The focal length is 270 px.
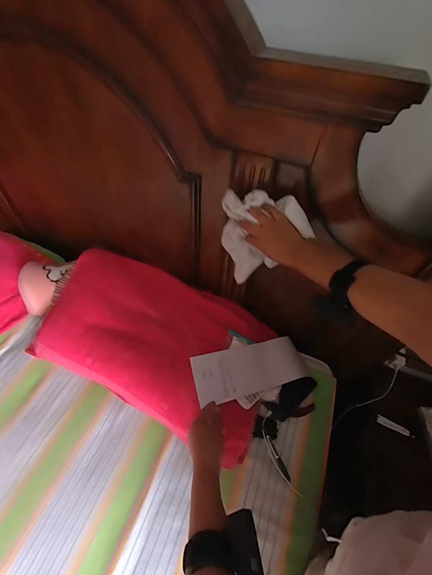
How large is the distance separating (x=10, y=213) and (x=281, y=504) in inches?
49.79

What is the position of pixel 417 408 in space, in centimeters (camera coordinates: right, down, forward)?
(58.2, 35.0, 78.8)

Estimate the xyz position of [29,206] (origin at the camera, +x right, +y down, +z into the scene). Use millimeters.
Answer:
(-651, -282, 951)

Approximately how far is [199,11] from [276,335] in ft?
2.560

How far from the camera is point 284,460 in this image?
27.26 inches

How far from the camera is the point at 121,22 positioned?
450 mm

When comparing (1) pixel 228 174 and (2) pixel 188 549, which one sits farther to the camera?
(1) pixel 228 174

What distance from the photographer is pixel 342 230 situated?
22.29 inches

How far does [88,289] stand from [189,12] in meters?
0.668

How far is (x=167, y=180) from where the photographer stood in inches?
25.37

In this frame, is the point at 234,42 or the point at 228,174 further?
the point at 228,174

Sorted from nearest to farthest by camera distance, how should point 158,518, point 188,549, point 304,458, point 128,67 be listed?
1. point 188,549
2. point 128,67
3. point 158,518
4. point 304,458

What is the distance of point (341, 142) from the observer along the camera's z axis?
0.428 m

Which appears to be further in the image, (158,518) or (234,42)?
(158,518)

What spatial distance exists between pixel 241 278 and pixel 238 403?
1.141 ft

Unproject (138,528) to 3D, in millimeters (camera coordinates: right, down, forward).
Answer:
(-171, 534, 602)

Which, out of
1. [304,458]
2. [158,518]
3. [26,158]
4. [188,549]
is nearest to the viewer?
[188,549]

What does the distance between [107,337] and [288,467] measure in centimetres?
58.5

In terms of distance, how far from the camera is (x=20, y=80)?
0.610 metres

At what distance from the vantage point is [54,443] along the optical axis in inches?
27.93

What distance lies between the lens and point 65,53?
52.8 centimetres

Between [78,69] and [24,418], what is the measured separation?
0.841 meters

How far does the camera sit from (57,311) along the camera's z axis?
31.41 inches
